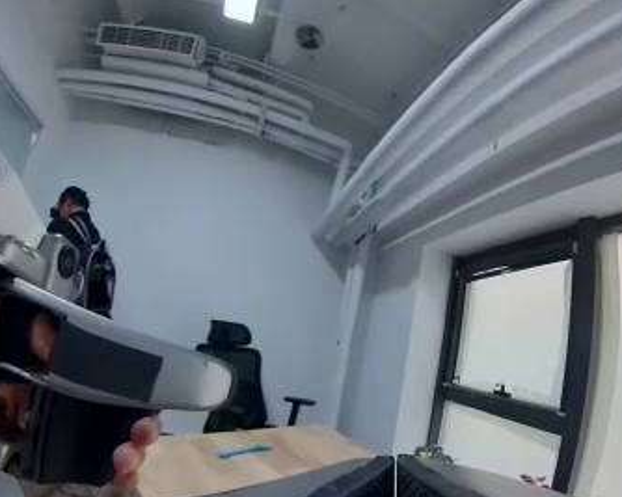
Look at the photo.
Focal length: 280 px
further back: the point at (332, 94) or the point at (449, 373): point at (332, 94)
